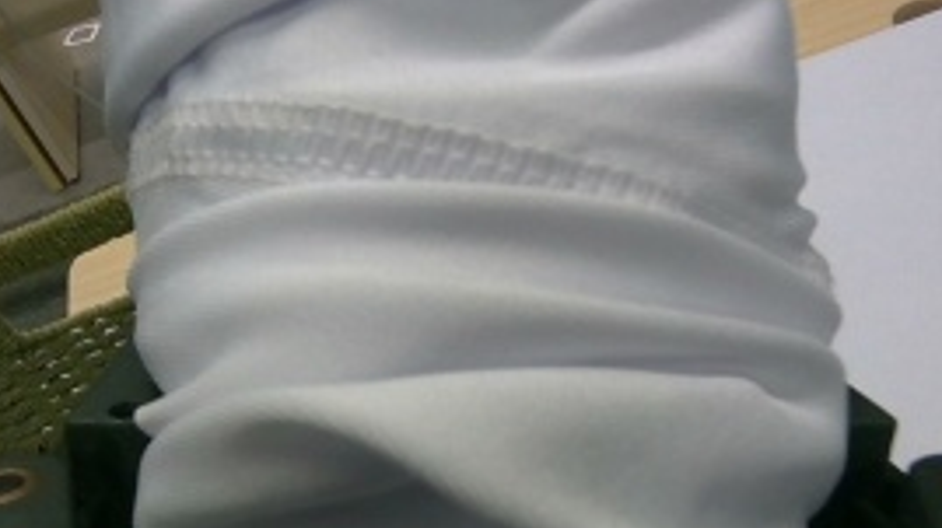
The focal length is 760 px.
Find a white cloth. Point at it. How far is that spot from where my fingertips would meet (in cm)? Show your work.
Where the fingertips would meet: at (443, 337), depth ≈ 11.4 cm
White cloth: at (478, 319), depth ≈ 6.2 cm
Ahead = object depth - fingertip depth = 6.2 - 11.4 = -5.2 cm
Right of the fingertips ≈ -0.2 cm
Down from the fingertips ≈ -0.5 cm
Total distance = √(ahead² + right² + down²) = √((-5.2)² + (-0.2)² + (-0.5)²) = 5.2 cm
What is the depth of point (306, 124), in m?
0.066
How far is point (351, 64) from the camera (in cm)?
6.7
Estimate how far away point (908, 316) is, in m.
0.317
